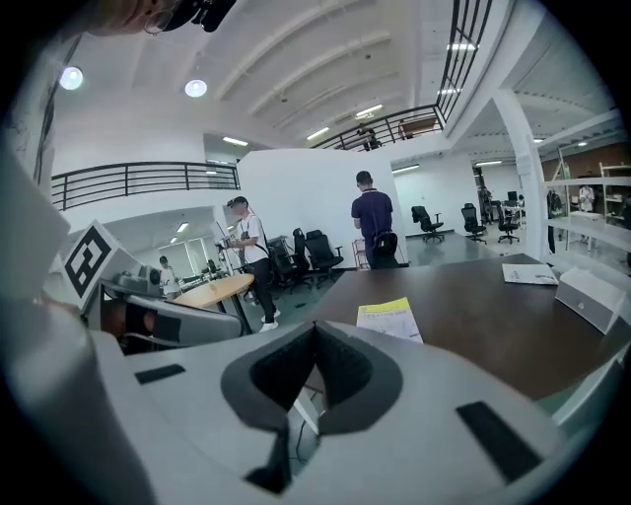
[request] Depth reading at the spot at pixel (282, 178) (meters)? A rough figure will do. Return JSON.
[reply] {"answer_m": 3.5}
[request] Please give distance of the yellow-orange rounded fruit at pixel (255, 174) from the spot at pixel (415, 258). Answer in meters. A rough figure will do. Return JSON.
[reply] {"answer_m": null}
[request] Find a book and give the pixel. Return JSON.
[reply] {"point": [387, 319]}
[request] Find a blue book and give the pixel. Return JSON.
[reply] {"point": null}
